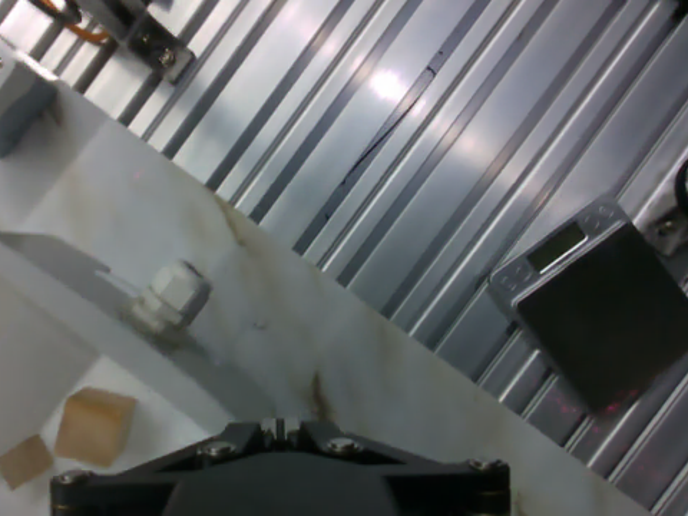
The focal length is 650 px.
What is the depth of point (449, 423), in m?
0.468
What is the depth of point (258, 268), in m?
0.469
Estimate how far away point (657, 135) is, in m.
0.468
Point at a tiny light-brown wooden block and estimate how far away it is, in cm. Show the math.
Pixel: (98, 409)
Opposite edges: (61, 418), (127, 434)
Span in the image = sqrt((127 - 61)^2 + (434 - 418)^2) = 68 px
Physical span: about 3.4 cm
Depth = focal length * physical span / span in the image = 650 * 3.4 / 68 = 32.5 cm
